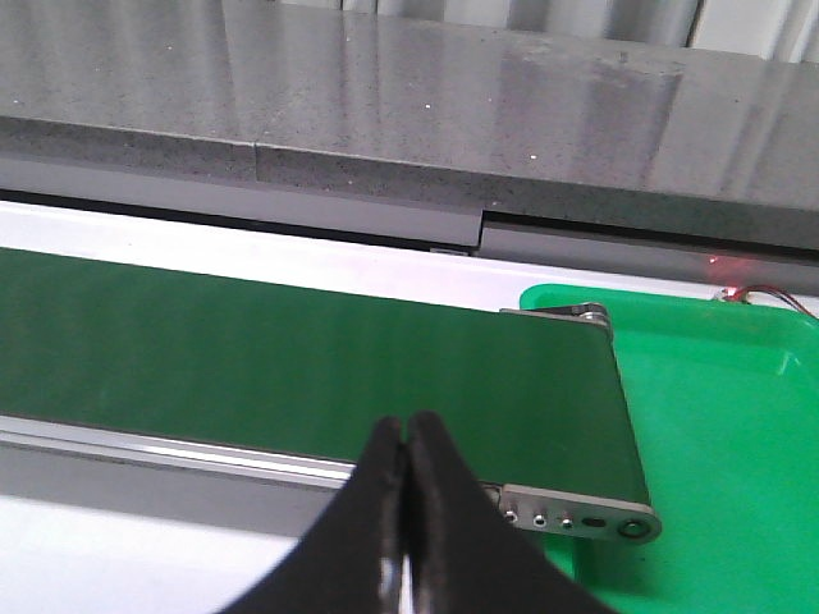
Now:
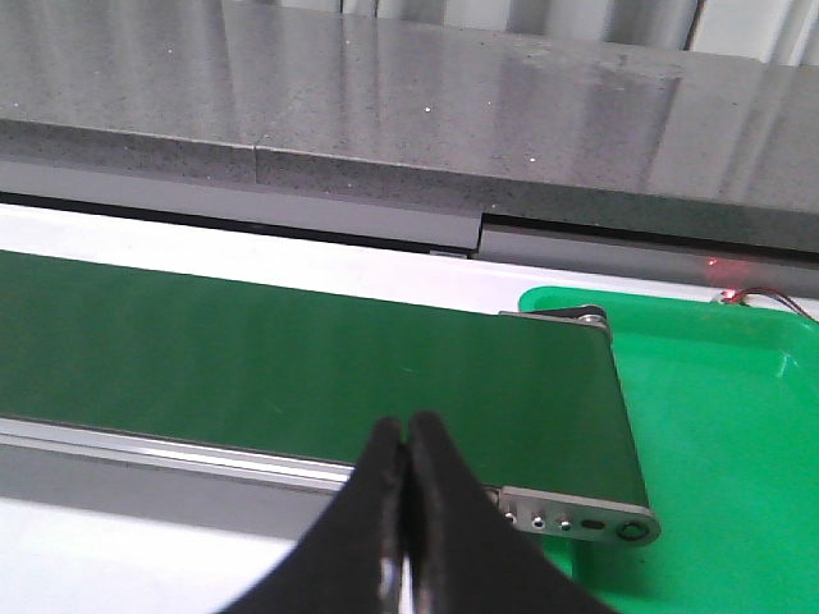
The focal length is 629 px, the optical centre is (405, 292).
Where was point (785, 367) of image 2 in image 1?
[786, 365]
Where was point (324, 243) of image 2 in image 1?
[325, 241]
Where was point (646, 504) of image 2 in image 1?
[648, 502]
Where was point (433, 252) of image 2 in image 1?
[434, 250]
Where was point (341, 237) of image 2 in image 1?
[342, 234]
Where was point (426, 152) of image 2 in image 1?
[427, 150]
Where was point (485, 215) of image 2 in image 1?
[486, 212]
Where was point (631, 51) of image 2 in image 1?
[632, 48]
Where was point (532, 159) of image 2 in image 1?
[533, 156]
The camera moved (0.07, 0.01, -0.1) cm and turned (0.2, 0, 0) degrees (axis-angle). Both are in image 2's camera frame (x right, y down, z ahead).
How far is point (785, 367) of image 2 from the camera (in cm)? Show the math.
In image 1: (786, 365)
Lens distortion: small
Corrected for the turn = (786, 365) rotated by (-0.2, 0, 0) degrees = (786, 367)
Shift in x = 786 - 785 = 1 px, too small to triangulate
Depth: about 53.2 cm
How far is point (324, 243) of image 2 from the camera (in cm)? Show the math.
In image 1: (325, 241)
Lens distortion: small
Corrected for the turn = (325, 241) rotated by (-0.2, 0, 0) degrees = (325, 243)
Shift in x = 325 - 324 = 1 px, too small to triangulate
Depth: about 64.8 cm
